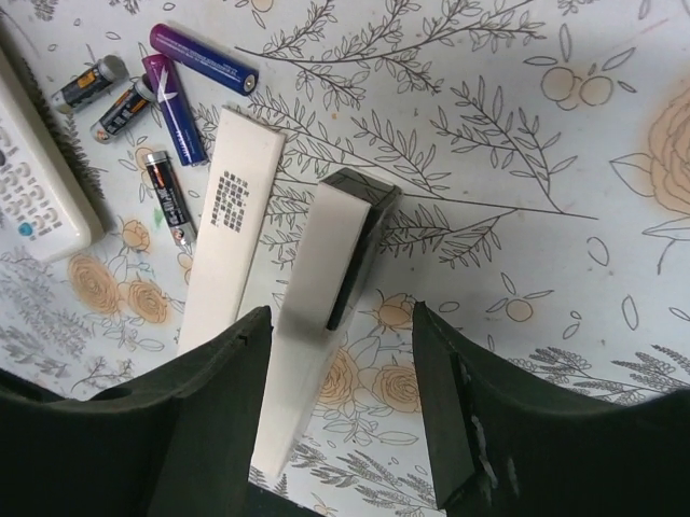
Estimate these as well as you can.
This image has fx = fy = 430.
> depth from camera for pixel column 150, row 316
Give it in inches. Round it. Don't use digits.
Nine inches.
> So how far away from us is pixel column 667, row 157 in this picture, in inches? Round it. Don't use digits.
Five inches.
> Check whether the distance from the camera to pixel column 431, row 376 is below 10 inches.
Yes.
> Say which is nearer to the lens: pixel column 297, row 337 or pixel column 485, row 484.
Pixel column 485, row 484.
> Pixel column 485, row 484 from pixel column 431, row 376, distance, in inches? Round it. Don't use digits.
Two inches.
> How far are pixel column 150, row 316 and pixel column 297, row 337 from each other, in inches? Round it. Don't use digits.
Five inches.
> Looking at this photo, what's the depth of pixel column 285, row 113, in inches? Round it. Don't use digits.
Six inches.
